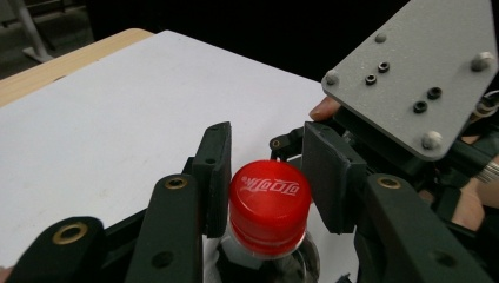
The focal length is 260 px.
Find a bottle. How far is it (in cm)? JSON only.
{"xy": [264, 251], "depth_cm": 9.1}
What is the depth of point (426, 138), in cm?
9.8
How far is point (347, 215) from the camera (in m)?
0.083
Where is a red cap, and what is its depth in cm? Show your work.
Pixel: (268, 204)
Opposite edges: (270, 160), (270, 255)
Size in pixels = 255 - 160 = 95 px
Physical size ≈ 3.5 cm
Depth = focal length * physical size / size in pixels = 260 * 3.5 / 95 = 9.6 cm
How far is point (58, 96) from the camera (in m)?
0.381
